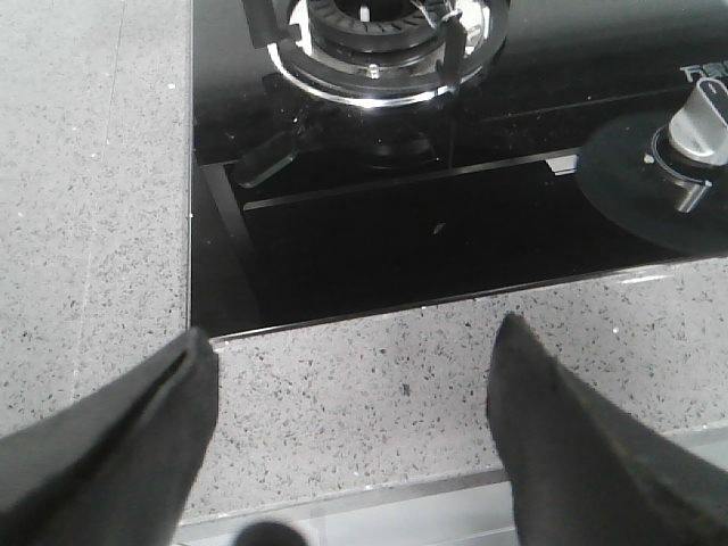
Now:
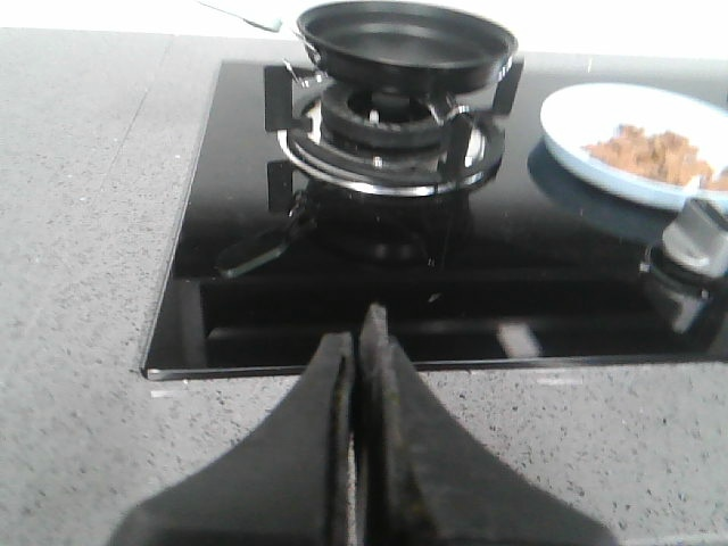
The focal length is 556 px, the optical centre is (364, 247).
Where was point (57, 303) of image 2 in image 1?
[100, 277]
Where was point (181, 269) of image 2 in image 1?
[201, 225]
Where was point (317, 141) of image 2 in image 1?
[309, 50]
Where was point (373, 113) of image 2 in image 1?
[363, 8]
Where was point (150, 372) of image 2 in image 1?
hidden
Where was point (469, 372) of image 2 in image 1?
[474, 300]
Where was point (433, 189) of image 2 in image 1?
[434, 93]
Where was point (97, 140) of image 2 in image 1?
[88, 78]
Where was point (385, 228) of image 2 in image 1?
[387, 148]
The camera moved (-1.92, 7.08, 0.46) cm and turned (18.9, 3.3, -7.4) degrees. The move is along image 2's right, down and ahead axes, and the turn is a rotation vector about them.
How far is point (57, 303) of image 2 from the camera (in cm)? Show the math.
Same point in image 1: (100, 277)
Lens distortion: small
With the camera's turn undone = (100, 277) rotated by (-18.9, -3.3, 7.4) degrees = (26, 433)
Parallax in y = 433 - 303 = 130 px
Pixels from centre = 433 - 247 = 186 px
Depth = (focal length × move down - pixels from centre × move ahead) / parallax = (556 × 7.08 - 186 × 0.46) / 130 = (3936.48 - 85.56) / 130 = 3850.92 / 130 = 29.6 cm
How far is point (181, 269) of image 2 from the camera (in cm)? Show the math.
Same point in image 1: (201, 225)
Lens distortion: small
With the camera's turn undone = (201, 225) rotated by (-18.9, -3.3, 7.4) degrees = (151, 389)
Parallax in y = 389 - 269 = 120 px
Pixels from centre = 389 - 247 = 142 px
Depth = (focal length × move down - pixels from centre × move ahead) / parallax = (556 × 7.08 - 142 × 0.46) / 120 = (3936.48 - 65.32) / 120 = 3871.16 / 120 = 32.3 cm
